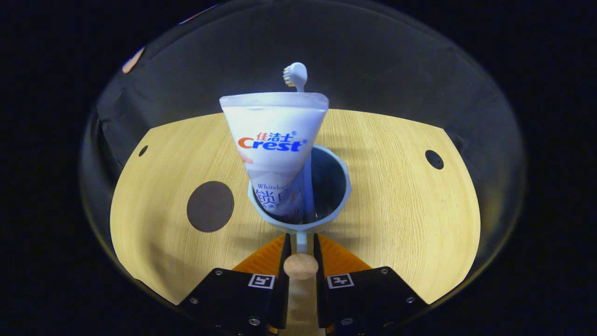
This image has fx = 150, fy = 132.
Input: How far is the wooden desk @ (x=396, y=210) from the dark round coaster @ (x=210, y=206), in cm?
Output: ~27.6 cm
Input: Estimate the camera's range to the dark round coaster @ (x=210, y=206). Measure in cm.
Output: ~19.7 cm
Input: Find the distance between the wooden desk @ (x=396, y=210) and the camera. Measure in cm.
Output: ~17.3 cm
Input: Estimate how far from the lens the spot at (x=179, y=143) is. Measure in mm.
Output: ~296 mm
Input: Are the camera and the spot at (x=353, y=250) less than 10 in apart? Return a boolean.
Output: true
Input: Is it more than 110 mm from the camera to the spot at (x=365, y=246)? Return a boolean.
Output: true
